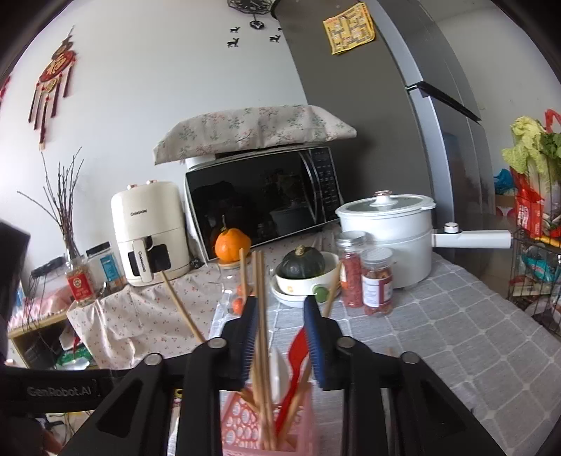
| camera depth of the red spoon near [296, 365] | 15.5 centimetres |
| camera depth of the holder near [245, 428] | 15.4 centimetres |
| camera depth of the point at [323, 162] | 62.9 centimetres |
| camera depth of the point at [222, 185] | 53.1 centimetres |
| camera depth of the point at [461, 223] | 50.1 centimetres |
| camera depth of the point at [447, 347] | 22.7 centimetres |
